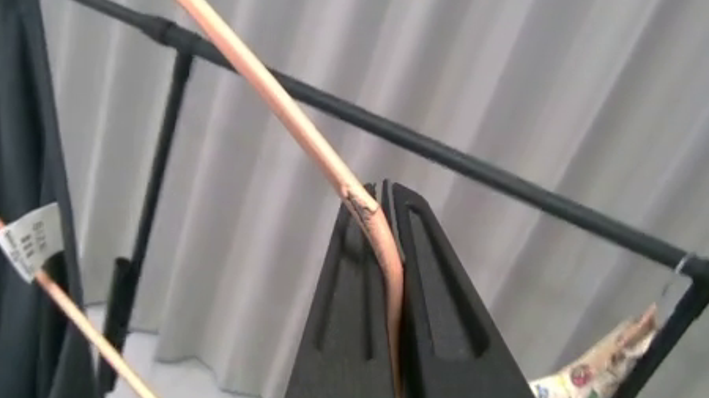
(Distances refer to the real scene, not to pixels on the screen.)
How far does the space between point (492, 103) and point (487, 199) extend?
0.693 feet

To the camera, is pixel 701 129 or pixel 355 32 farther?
pixel 355 32

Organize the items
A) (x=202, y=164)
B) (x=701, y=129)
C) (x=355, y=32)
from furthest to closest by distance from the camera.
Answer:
1. (x=202, y=164)
2. (x=355, y=32)
3. (x=701, y=129)

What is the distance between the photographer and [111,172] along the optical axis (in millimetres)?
1543

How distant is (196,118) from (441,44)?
0.706 metres

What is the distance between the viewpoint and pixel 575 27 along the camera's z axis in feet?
3.273

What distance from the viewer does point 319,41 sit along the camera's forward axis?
119.2cm

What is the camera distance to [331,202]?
1289mm

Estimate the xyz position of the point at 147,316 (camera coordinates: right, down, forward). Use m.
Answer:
(-0.689, 0.393, 1.653)

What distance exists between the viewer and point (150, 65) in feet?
4.658

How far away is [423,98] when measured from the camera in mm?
1141

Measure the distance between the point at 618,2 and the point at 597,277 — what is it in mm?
548

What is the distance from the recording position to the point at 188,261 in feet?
4.963

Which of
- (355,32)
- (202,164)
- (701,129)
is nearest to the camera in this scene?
(701,129)

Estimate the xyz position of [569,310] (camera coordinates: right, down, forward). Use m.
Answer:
(0.473, 0.246, 1.123)

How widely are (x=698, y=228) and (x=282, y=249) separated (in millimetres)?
964

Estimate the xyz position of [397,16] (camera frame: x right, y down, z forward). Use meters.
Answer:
(0.093, -0.394, 1.107)

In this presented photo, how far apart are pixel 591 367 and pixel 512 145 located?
60.1 cm

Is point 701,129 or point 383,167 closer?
point 701,129

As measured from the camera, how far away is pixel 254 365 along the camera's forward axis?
1545 millimetres

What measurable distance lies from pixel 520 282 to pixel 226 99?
0.868 meters

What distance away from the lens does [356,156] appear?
1.220 m

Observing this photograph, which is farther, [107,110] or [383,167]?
[107,110]
